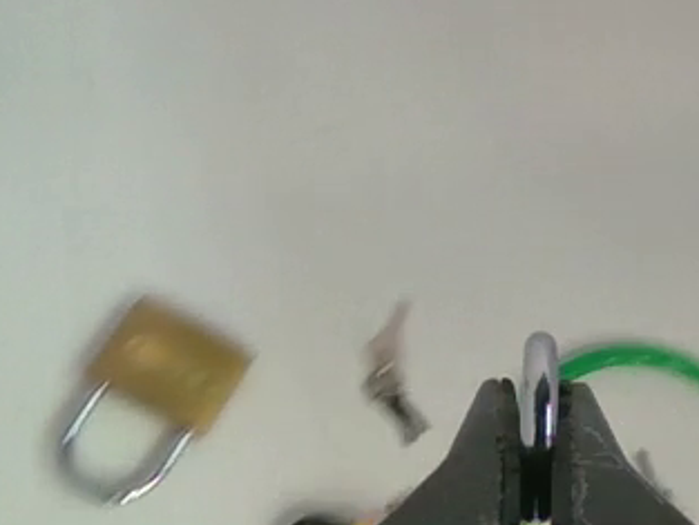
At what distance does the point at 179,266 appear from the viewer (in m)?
0.563

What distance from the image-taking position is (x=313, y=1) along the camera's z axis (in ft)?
2.144

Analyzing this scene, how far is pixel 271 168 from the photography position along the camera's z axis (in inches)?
23.48

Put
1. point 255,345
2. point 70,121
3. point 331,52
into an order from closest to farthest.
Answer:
point 255,345 → point 70,121 → point 331,52

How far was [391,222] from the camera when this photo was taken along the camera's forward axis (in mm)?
591

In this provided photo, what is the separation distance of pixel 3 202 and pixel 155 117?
0.313 feet

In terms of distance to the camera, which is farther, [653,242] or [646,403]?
[653,242]

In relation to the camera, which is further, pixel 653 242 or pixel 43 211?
pixel 653 242

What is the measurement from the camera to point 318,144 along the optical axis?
1.994 ft

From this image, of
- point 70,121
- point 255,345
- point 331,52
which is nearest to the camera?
point 255,345

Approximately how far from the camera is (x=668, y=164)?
25.09 inches

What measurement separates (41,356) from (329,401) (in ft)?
0.484

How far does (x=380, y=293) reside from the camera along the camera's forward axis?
571mm

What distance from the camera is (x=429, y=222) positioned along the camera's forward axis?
0.595 meters

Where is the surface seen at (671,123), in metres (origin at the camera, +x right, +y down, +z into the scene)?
(0.227, -0.099, 0.652)

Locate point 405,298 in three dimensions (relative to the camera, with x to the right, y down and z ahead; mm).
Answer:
(35, 21, 571)

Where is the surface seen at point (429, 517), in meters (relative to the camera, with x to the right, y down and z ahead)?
(0.008, 0.024, 0.092)

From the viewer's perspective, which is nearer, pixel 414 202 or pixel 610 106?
pixel 414 202

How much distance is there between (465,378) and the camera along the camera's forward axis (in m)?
0.554

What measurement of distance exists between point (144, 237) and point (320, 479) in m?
0.167

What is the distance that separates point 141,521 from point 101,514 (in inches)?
0.75

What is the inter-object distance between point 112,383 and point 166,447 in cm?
4.2

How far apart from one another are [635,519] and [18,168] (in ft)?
1.759
